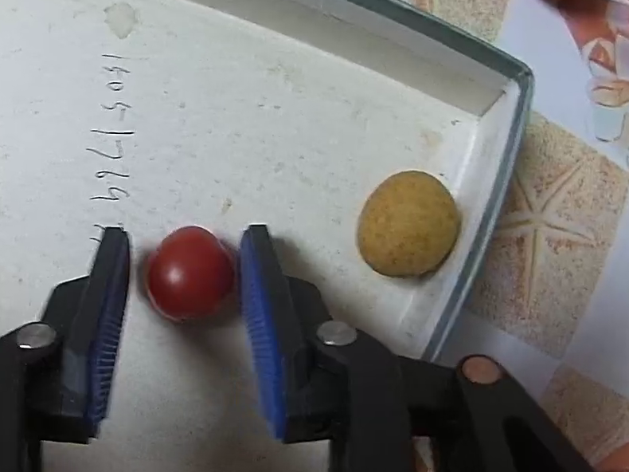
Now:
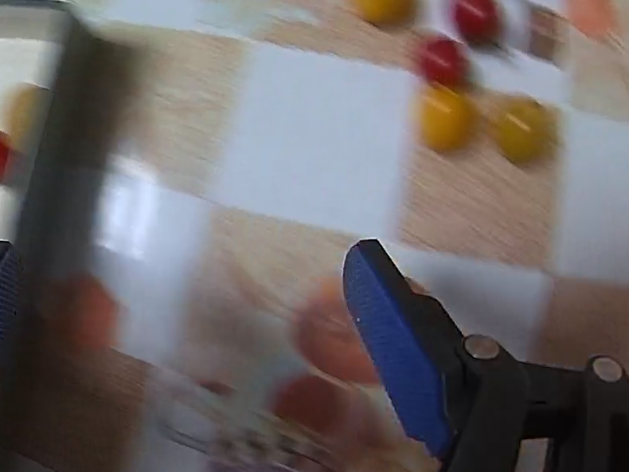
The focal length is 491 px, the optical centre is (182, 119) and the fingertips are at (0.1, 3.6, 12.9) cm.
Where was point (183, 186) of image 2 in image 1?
[546, 345]
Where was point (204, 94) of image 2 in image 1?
[586, 231]
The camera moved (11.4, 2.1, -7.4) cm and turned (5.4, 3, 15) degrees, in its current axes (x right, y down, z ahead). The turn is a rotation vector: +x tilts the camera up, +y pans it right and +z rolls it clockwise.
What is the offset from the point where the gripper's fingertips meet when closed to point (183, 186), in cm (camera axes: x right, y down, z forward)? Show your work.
In image 1: (546, 345)
Lens distortion: too large to triangulate
Estimated depth ≈ 17.9 cm
Right of the camera = (x - centre x) * depth / focal length = (183 - 182) * 17.9 / 491 = 0.0 cm
Down from the camera = (y - centre y) * depth / focal length = (186 - 119) * 17.9 / 491 = 2.4 cm
From the fingertips = (right, down, depth) - fingertips = (0.0, 2.4, 17.9) - (0.1, 3.6, 12.9) = (-0.1, -1.2, 5.0) cm
Between the fingers? no
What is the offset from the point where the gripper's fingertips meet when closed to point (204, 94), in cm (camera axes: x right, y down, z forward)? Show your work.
In image 1: (586, 231)
Lens distortion: too large to triangulate
Estimated depth ≈ 18.8 cm
Right of the camera = (x - centre x) * depth / focal length = (204 - 182) * 18.8 / 491 = 0.8 cm
Down from the camera = (y - centre y) * depth / focal length = (94 - 119) * 18.8 / 491 = -1.0 cm
From the fingertips = (right, down, depth) - fingertips = (0.8, -1.0, 18.8) - (0.1, 3.6, 12.9) = (0.7, -4.6, 5.9) cm
Between the fingers? no
